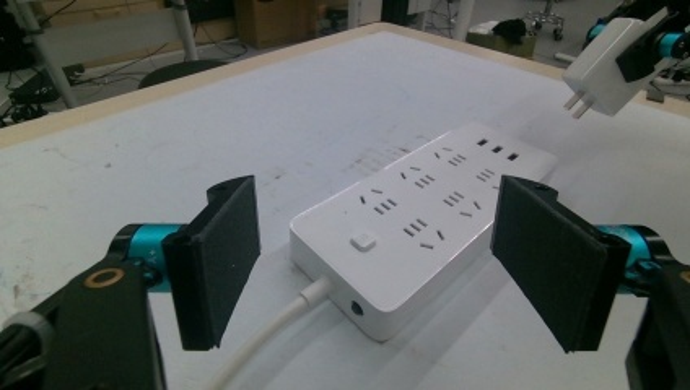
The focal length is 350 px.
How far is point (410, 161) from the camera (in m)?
0.278
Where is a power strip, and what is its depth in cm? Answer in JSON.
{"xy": [394, 236], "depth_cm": 21.6}
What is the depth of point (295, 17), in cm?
260.5
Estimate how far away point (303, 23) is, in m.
2.679
